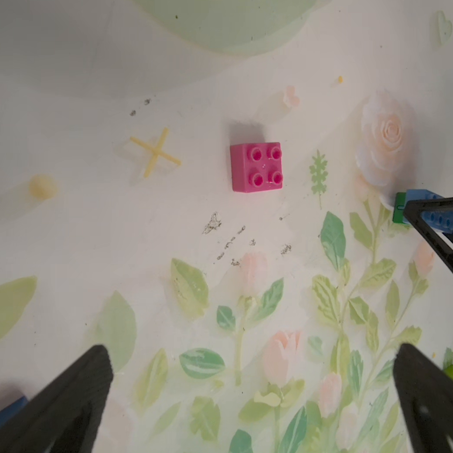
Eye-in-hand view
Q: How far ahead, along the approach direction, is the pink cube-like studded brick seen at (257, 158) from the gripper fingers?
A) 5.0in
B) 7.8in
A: A
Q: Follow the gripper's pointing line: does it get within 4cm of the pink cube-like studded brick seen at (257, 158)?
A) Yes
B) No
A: A
